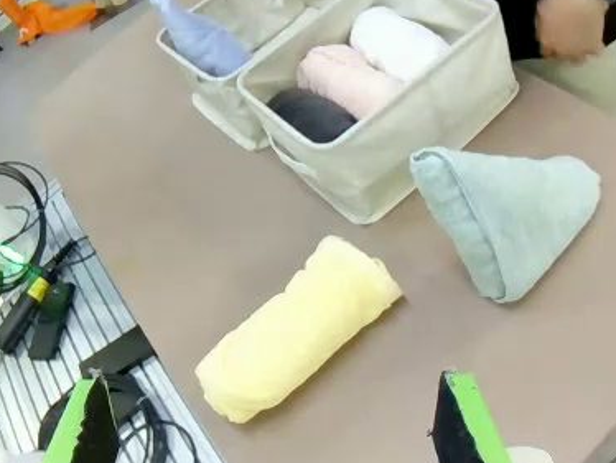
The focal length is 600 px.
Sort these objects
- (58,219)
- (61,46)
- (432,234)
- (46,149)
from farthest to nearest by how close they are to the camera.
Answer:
(61,46), (58,219), (46,149), (432,234)

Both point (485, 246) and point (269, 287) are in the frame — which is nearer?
point (485, 246)

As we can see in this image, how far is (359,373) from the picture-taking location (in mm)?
608

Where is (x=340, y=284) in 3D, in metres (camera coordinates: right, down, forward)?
(0.032, 0.053, 0.597)

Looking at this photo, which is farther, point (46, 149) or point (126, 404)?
point (46, 149)

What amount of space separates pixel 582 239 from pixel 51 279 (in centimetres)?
90.9

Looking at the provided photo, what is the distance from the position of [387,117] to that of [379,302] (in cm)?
19.0

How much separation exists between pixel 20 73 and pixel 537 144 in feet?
11.228

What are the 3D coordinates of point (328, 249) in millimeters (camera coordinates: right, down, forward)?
(22, 19, 626)

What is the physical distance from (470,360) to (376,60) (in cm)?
39.8

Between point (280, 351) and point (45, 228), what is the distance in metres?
0.755

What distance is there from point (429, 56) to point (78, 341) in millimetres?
731

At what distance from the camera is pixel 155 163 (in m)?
0.919

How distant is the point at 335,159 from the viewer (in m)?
0.615

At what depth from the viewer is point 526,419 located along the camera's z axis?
51.9 centimetres

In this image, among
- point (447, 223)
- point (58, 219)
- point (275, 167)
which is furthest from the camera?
point (58, 219)

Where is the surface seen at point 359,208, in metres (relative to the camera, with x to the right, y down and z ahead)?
(0.060, -0.026, 0.683)

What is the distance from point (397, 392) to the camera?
582 mm

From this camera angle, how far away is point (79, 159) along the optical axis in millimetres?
1013

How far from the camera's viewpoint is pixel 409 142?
0.650 meters

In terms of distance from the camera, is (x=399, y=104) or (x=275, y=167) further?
(x=275, y=167)

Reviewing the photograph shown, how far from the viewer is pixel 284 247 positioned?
2.406 ft

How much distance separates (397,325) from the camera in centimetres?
62.2
